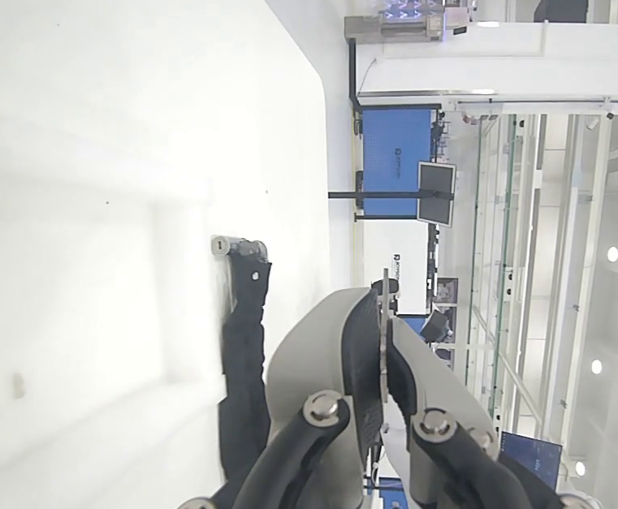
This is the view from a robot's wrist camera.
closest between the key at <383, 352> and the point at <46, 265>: The key at <383, 352>.
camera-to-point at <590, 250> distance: 14.8 feet.
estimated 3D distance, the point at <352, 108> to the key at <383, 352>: 15.5 feet.
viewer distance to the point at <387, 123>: 14.7 feet.
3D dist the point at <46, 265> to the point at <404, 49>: 15.3 feet.
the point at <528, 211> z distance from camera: 17.5 feet.
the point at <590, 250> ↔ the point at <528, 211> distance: 3.6 feet.
